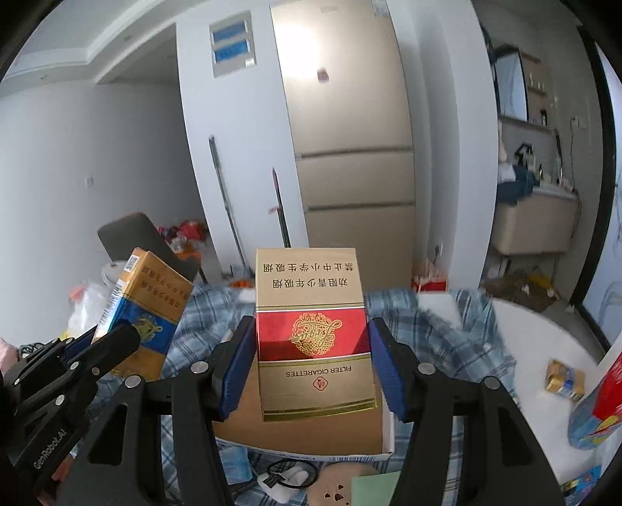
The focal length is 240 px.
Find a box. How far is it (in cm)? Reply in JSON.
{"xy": [314, 357], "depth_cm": 10.4}
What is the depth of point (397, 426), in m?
0.226
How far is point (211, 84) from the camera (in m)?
1.245
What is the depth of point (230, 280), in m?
1.965
